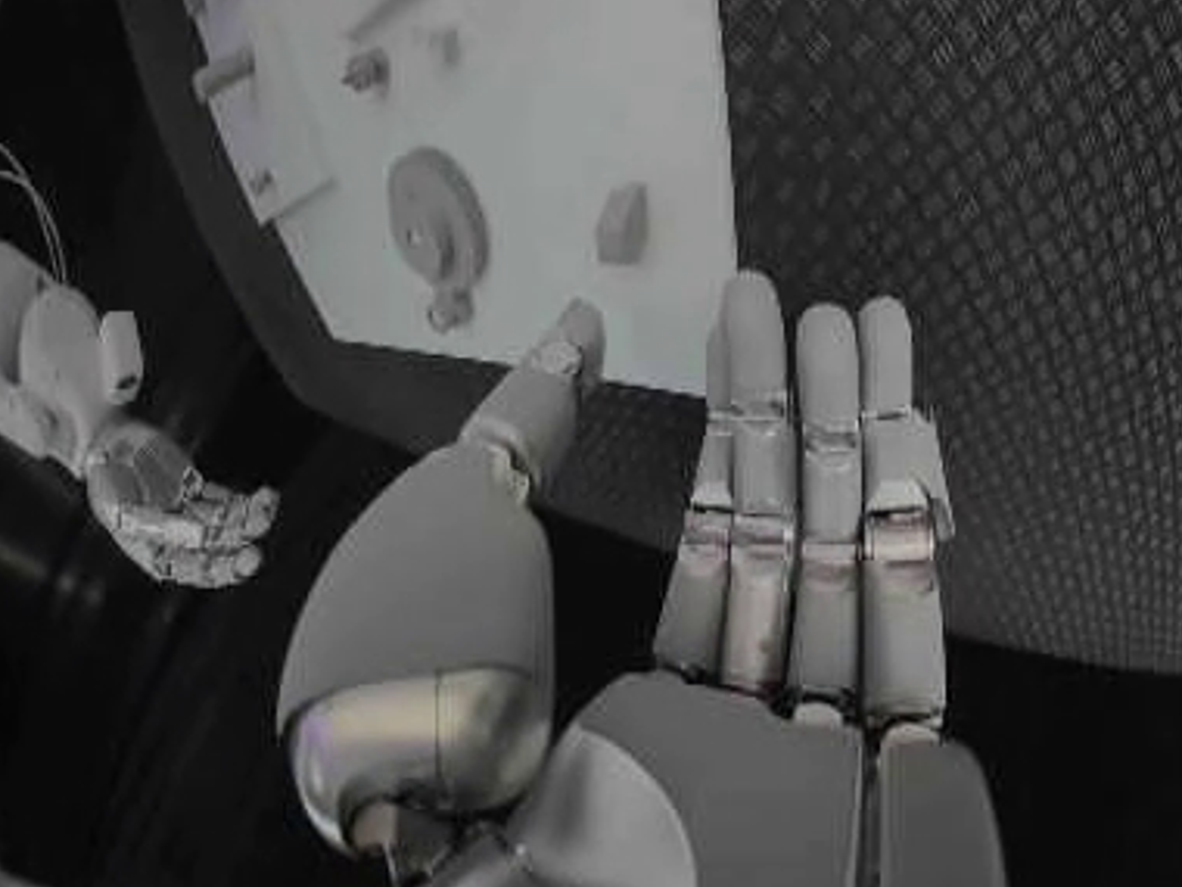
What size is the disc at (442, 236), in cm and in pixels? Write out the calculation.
Physical span ≈ 7.4 cm
Edges: (410, 156), (472, 309)
Span in pixels = √((472 − 410)² + (309 − 156)²) = 165 px
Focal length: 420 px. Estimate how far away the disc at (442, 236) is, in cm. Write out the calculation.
Distance = focal length × physical span / span in pixels = 420 × 7.4 / 165 = 18.8 cm
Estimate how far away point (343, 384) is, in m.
0.426
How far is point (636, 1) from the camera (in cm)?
10.5
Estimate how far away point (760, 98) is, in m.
0.111
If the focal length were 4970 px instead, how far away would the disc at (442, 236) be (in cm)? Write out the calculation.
Distance = focal length × physical span / span in pixels = 4970 × 7.4 / 165 = 222.9 cm
